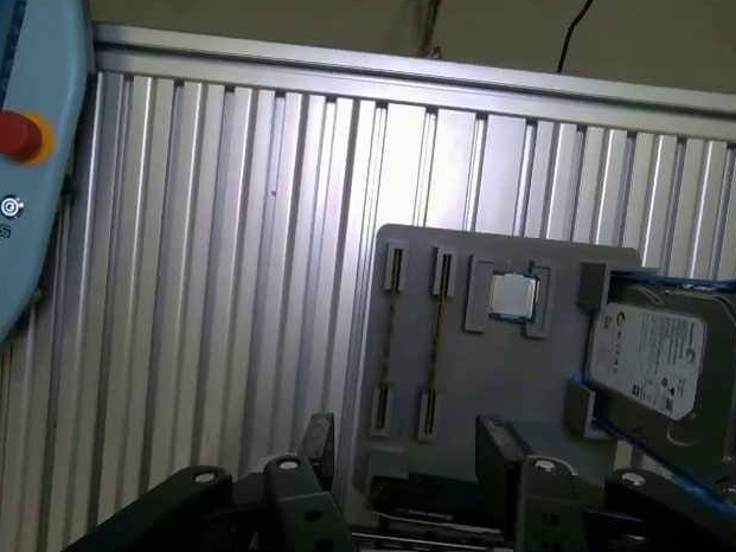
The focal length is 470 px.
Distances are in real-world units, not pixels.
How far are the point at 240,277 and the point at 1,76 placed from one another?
0.215 metres

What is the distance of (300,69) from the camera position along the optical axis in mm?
368

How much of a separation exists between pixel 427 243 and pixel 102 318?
263mm

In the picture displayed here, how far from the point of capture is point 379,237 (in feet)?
1.185

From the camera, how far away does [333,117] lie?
0.366 meters

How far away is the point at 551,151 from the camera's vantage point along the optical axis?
364 millimetres

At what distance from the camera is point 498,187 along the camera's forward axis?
365 mm

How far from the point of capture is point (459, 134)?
36.4 centimetres

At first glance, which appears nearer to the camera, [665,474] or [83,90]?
[83,90]

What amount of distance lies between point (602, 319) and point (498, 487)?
0.266 m

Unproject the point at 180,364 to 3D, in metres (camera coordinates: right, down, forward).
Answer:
(-0.150, 0.071, 0.375)

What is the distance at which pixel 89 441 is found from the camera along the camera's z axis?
0.375 meters

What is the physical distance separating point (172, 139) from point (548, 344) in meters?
0.337

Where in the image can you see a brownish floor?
[289, 20]

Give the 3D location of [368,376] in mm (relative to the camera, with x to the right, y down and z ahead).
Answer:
(0, 78, 365)

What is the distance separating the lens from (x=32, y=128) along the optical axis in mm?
316

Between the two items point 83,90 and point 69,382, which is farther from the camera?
point 69,382
